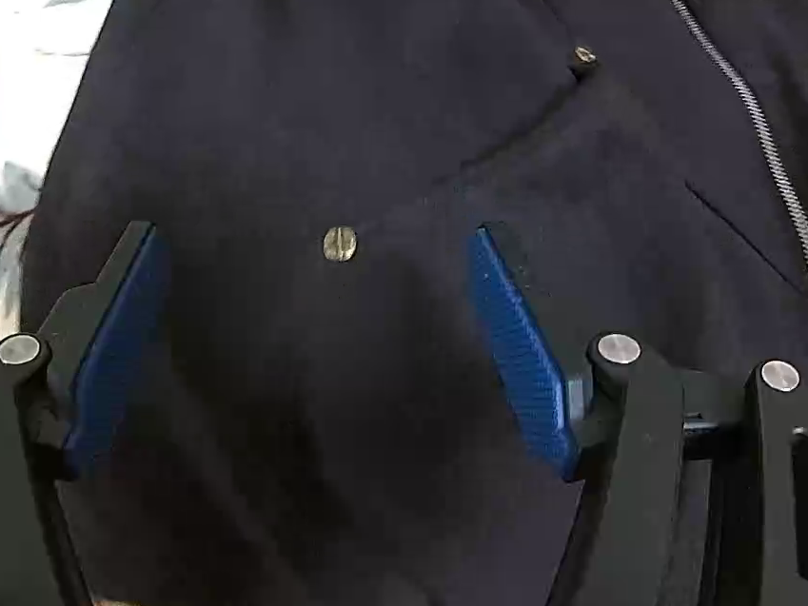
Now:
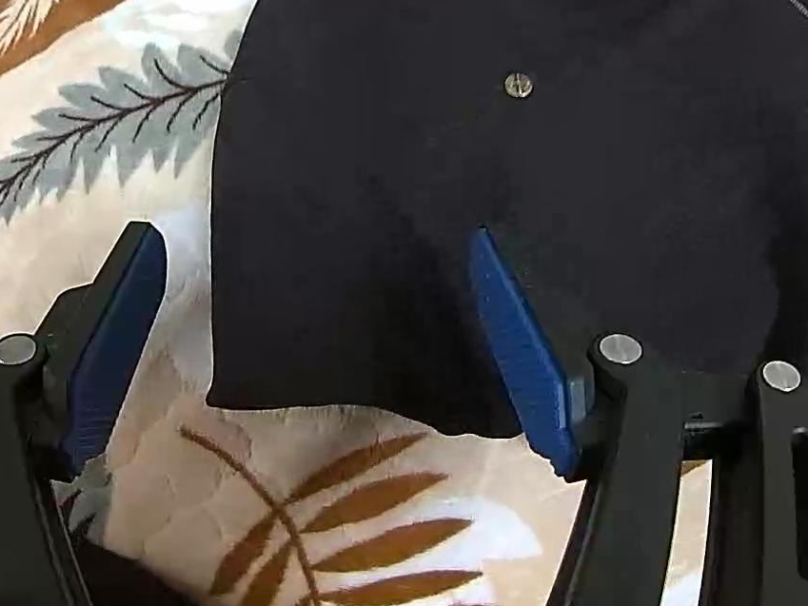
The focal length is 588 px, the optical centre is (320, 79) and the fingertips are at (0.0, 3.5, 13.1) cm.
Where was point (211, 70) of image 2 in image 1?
[33, 194]
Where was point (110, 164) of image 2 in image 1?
out of view
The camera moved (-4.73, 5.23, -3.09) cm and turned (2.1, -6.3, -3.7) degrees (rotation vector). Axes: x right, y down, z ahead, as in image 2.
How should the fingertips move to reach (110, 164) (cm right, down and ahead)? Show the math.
Match in image 1: out of view, so can't triangulate
Estimated depth: about 23.4 cm
Right of the camera: about -8.8 cm
Down from the camera: about 3.6 cm
From the fingertips = (right, down, depth) - fingertips = (-8.8, 3.6, 23.4) - (0.0, 3.5, 13.1) = (-8.8, 0.1, 10.3) cm
Is that point where the fingertips would close? no
